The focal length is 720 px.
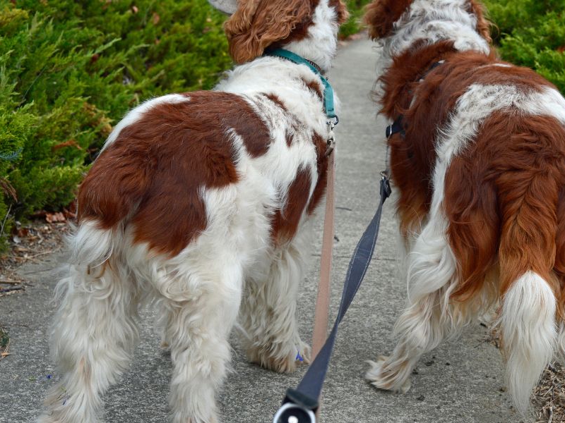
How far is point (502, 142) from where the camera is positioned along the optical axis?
9.80 feet

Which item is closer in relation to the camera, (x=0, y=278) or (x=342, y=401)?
(x=342, y=401)

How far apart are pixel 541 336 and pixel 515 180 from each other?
25.5 inches

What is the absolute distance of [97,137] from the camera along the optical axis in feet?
18.6

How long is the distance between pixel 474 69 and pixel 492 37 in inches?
165

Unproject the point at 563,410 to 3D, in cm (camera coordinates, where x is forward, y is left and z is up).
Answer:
(339, -134, -95)

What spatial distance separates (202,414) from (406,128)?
177 cm

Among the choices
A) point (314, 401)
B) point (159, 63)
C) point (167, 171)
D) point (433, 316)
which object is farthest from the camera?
point (159, 63)

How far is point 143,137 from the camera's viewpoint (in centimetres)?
271

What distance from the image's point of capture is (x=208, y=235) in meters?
2.71

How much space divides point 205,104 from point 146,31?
4.12 meters

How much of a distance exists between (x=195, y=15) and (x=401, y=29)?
399 centimetres

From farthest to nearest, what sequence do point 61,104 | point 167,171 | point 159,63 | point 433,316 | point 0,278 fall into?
point 159,63, point 61,104, point 0,278, point 433,316, point 167,171

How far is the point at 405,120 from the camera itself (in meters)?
3.68

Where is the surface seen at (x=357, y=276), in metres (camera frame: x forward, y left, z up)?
(2.88, -0.30, -0.26)

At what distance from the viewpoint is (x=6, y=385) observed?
338cm

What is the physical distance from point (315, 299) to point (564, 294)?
70.2 inches

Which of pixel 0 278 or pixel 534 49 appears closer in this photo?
pixel 0 278

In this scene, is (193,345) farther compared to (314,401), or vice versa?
(193,345)

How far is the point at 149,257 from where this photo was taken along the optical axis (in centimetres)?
268

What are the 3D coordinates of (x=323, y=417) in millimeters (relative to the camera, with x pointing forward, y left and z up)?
(3324, -188, -953)

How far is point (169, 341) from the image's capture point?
2.82 meters

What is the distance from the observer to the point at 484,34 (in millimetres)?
4108
